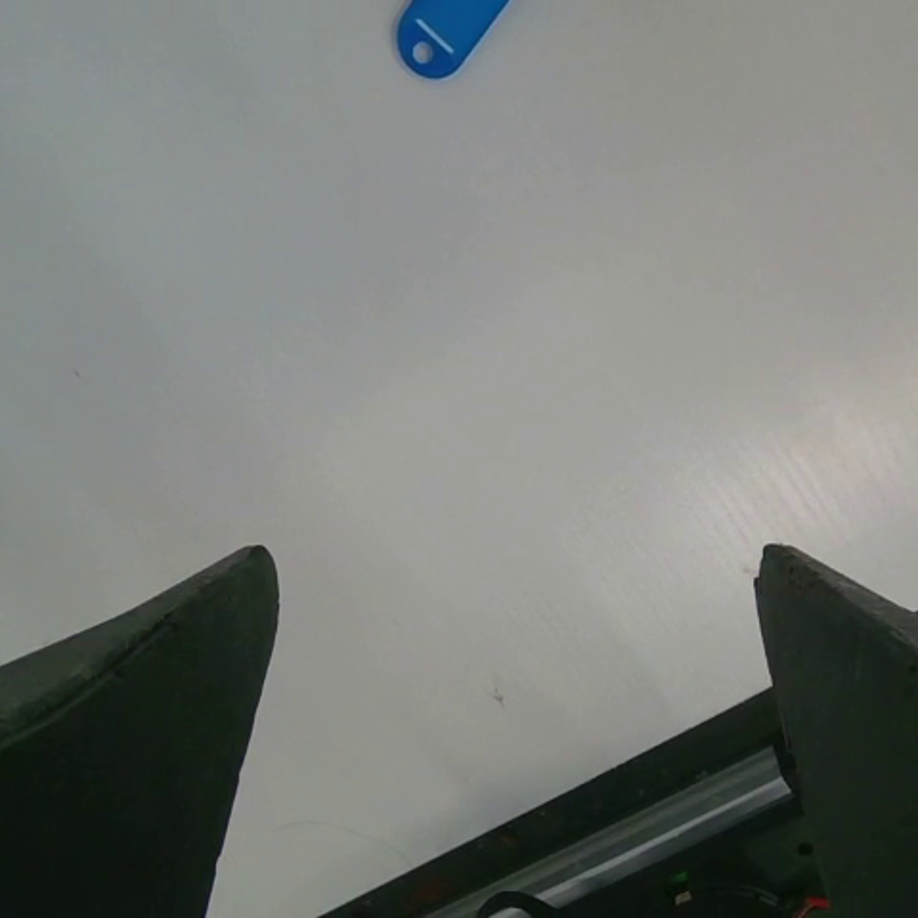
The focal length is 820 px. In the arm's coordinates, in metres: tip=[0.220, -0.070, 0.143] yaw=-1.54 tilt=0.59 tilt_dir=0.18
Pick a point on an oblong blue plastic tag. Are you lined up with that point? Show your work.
Oblong blue plastic tag: pixel (421, 39)
Going straight down, the gripper lands at: (559, 397)
Error right in the picture ≈ -0.042 m
Error up in the picture ≈ 0.110 m
Picture right, in the arm's axes = (cos(yaw), sin(yaw)) = (cos(-1.54), sin(-1.54)) = (0.031, -1.000)
Picture up, in the arm's axes = (-sin(yaw), cos(yaw)) = (1.000, 0.031)
Move = error right · picture right + error up · picture up = -0.042 · (0.031, -1.000) + 0.110 · (1.000, 0.031) = (0.109, 0.045) m
Goal = tip + move = (0.220, -0.070) + (0.109, 0.045) = (0.329, -0.025) m
Distance to move = √(0.109² + 0.045²) = 0.118 m
Lined up (within 0.02 m)? 0.118 ≥ 0.02, so no
